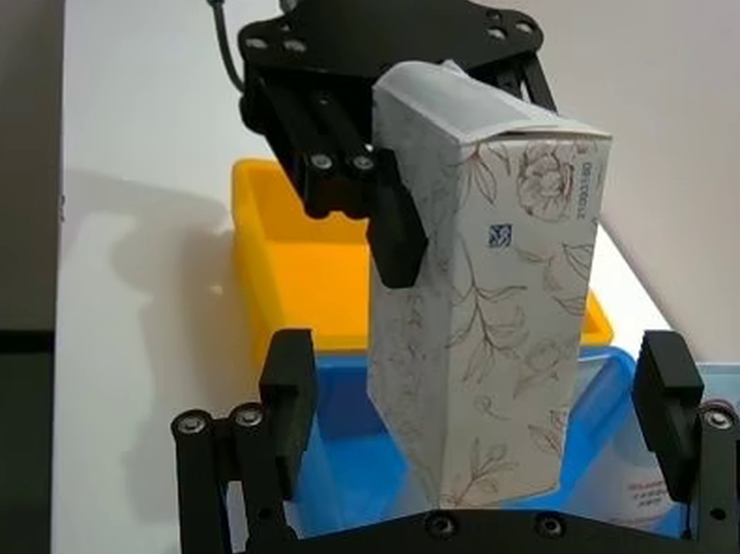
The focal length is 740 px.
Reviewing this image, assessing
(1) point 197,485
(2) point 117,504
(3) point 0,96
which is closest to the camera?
(1) point 197,485

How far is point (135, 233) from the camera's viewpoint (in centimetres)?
56.5

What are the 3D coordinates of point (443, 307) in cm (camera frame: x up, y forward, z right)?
(-0.7, 17.3, 1.7)

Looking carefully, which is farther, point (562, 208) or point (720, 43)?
point (720, 43)

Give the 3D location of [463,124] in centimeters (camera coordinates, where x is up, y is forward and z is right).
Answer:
(3.3, 16.0, 2.0)

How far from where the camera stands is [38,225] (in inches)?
43.32

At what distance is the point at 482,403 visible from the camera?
0.181 metres

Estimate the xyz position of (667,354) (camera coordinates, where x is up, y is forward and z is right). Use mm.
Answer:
(-18, 166, 70)

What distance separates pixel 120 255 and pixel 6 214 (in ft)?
2.079

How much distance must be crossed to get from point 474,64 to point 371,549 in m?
0.149

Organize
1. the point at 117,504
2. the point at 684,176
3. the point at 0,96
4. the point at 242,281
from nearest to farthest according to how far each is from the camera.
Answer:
the point at 117,504, the point at 242,281, the point at 684,176, the point at 0,96

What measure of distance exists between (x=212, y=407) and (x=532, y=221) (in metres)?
0.341

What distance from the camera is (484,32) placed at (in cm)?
22.8

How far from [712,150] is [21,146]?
2.774 ft

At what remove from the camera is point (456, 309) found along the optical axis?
0.168 metres

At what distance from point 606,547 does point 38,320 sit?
1.259 metres

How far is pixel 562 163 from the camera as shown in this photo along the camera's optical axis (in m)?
0.160

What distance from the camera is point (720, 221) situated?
2.056ft

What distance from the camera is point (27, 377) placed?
1.271 metres

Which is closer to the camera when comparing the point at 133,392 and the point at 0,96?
the point at 133,392

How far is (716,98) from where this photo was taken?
2.096 ft

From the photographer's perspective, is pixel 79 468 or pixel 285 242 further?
pixel 285 242

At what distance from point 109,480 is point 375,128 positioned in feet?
0.961
